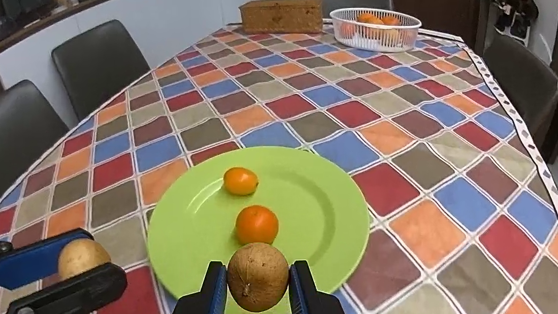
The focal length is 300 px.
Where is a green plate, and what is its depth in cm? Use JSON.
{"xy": [320, 207], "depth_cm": 31.0}
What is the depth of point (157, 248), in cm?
27.9
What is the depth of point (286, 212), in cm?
31.4
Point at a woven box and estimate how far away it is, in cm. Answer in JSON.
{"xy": [262, 16], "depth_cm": 84.4}
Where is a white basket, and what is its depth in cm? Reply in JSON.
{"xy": [377, 38], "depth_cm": 66.5}
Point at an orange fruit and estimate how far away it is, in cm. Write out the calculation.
Pixel: (257, 223)
Opposite edges: (235, 225), (278, 224)
Size in pixels = √((278 - 235)² + (225 - 224)²) = 43 px
Real size ≈ 3.9 cm
Distance = focal length × real size / size in pixels = 300 × 3.9 / 43 = 27.2 cm
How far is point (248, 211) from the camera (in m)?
0.277
